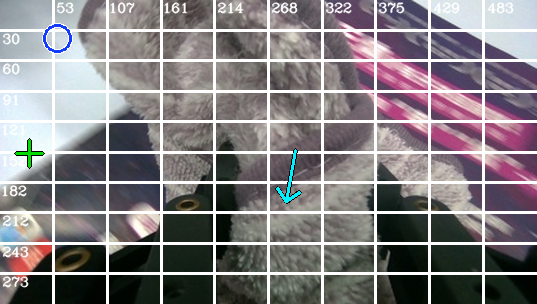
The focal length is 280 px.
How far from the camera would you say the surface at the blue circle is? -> 6.3 inches.
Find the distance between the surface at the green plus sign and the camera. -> 4.9 inches.
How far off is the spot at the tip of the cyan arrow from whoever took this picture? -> 2.6 inches.
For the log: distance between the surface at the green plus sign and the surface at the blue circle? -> 3.1 inches.
